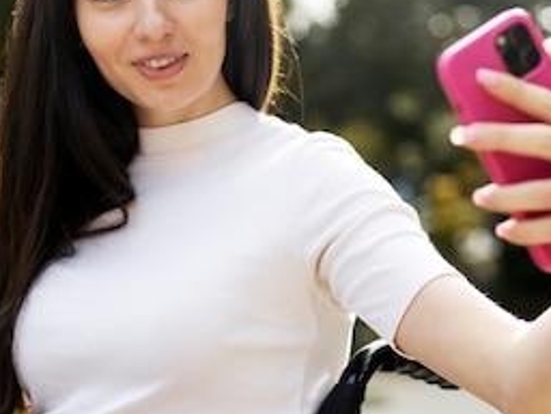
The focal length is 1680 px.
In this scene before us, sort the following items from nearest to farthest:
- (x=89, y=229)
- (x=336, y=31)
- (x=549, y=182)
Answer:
1. (x=549, y=182)
2. (x=89, y=229)
3. (x=336, y=31)

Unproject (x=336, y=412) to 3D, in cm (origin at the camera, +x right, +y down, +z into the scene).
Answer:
(8, 28, 230)

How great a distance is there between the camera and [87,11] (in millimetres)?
2469

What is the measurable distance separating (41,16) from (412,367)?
2.58 ft

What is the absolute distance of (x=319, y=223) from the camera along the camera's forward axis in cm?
224

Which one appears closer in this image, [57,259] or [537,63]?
[537,63]

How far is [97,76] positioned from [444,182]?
84.4 ft

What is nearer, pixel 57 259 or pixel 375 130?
pixel 57 259

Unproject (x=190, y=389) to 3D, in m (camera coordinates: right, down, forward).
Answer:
(-0.11, 0.24, 2.25)

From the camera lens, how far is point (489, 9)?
985 inches

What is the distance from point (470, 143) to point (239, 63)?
109 centimetres

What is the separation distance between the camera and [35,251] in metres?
2.48

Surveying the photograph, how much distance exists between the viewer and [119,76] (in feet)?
8.14

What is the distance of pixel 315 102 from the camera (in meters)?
25.8

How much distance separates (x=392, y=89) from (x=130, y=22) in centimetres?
2350

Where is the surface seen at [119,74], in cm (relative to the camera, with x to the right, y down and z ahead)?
(-23, -20, 248)

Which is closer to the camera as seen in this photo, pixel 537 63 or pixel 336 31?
pixel 537 63

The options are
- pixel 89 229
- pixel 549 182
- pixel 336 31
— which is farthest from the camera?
pixel 336 31

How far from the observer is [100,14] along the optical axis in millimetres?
2449

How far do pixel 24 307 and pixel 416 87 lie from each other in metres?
23.4

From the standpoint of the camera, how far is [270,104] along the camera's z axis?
266 cm

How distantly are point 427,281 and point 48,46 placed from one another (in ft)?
2.70

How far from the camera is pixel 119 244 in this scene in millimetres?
2423
